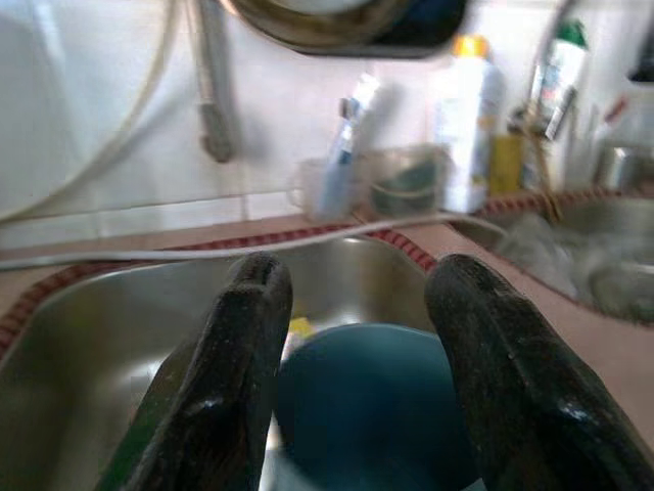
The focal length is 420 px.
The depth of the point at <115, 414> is 452 mm.
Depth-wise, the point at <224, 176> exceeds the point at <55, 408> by 172 mm.
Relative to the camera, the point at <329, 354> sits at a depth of 186 mm.
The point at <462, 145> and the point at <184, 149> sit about 371 mm from each other.
